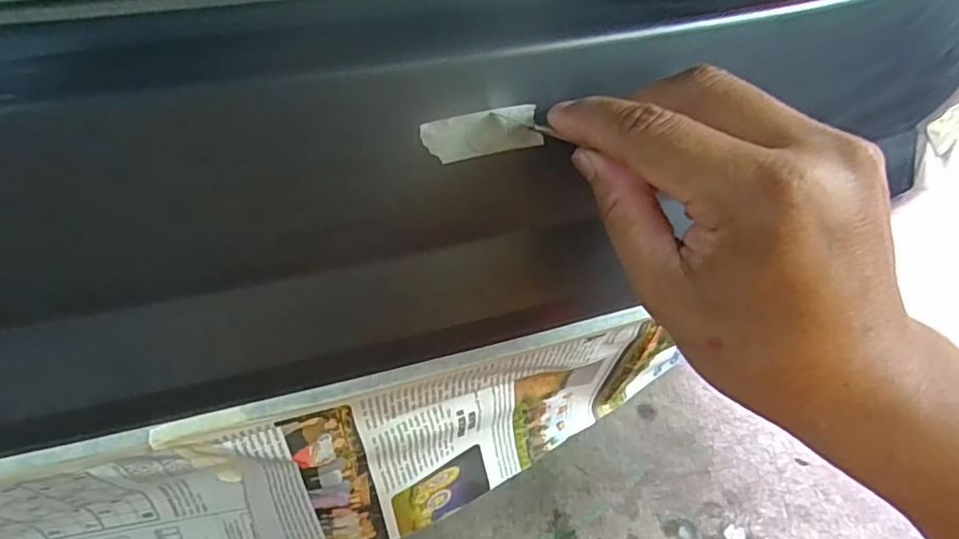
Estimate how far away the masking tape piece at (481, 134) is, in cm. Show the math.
Edges: (423, 145), (535, 122)
Real span ≈ 4.5 cm
Apparent span = √((535 - 423)² + (145 - 122)²) = 114 px
Focal length ≈ 590 px
Distance from the camera = focal length · real span / apparent span = 590 · 4.5 / 114 = 23.3 cm
